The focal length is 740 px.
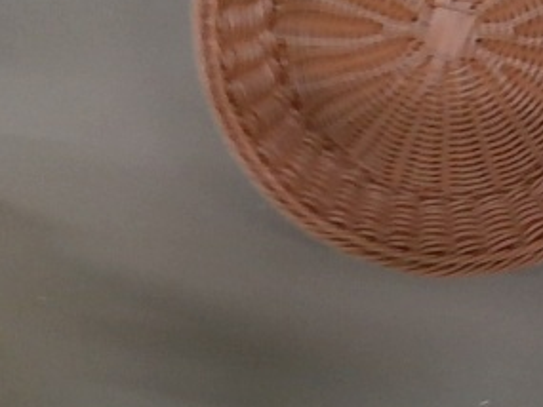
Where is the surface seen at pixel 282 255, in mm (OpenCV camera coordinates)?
(9, 38, 541)

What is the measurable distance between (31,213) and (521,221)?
0.36m

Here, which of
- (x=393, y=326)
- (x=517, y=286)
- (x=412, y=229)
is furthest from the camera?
(x=393, y=326)

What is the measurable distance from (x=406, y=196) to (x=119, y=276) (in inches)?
9.28

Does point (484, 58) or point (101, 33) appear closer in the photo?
point (484, 58)

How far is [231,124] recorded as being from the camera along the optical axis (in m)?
0.46

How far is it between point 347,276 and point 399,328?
0.177 feet

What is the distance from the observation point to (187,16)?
50.4cm

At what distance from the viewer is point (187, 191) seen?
54.6 centimetres

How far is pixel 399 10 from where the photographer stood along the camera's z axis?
45.0 centimetres

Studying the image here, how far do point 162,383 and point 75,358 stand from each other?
2.91 inches

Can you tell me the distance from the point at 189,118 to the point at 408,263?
18.6cm

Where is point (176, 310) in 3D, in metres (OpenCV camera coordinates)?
(-0.071, 0.082, 0.582)

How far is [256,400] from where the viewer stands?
58.8 cm

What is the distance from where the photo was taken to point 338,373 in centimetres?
56.0

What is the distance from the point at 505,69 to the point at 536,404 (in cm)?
25.1

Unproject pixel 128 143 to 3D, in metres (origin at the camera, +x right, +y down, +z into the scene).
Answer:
(-0.099, -0.043, 0.547)

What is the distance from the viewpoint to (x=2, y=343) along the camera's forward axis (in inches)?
25.04

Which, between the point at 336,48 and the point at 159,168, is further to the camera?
the point at 159,168

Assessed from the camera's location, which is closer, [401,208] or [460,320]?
[401,208]

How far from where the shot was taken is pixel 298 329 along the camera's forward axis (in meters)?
0.56

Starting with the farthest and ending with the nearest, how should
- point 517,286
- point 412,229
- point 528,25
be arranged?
point 517,286 → point 412,229 → point 528,25

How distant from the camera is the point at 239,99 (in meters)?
0.46
